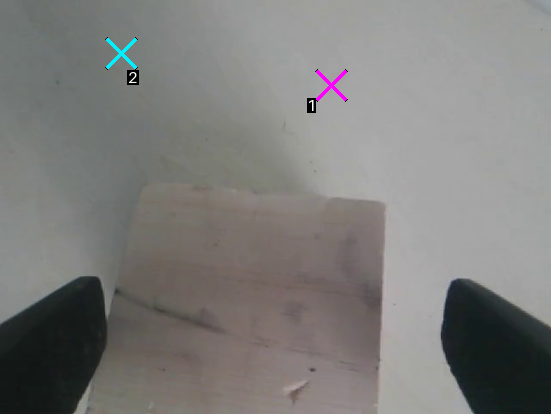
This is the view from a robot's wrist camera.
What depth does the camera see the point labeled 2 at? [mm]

253 mm

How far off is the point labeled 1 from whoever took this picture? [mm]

236 mm

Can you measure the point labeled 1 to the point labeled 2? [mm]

125 mm

